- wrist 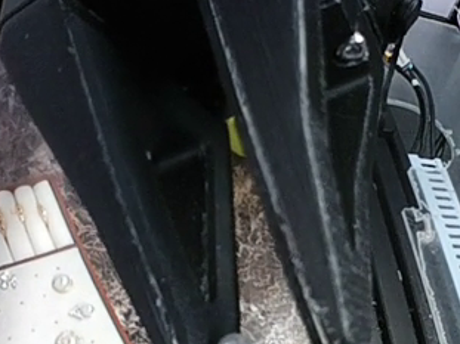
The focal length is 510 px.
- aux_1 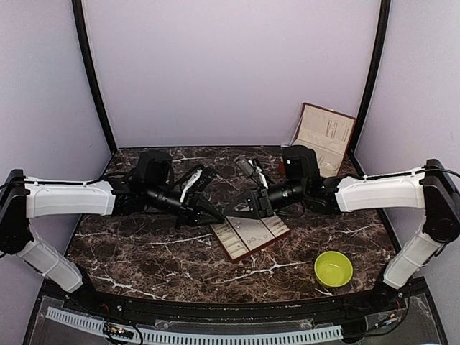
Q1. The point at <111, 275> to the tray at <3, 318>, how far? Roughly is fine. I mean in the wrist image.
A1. ~8cm

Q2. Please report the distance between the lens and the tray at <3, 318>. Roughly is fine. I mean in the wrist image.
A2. ~26cm

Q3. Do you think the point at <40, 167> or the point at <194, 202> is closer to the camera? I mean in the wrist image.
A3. the point at <194, 202>

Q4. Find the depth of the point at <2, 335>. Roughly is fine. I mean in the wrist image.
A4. ~26cm

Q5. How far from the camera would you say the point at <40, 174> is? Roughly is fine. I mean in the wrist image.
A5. ~37cm

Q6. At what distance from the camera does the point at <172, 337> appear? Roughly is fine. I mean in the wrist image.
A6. ~8cm

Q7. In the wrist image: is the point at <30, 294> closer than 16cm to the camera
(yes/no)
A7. no

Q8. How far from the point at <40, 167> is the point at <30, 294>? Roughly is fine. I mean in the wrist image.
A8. ~12cm

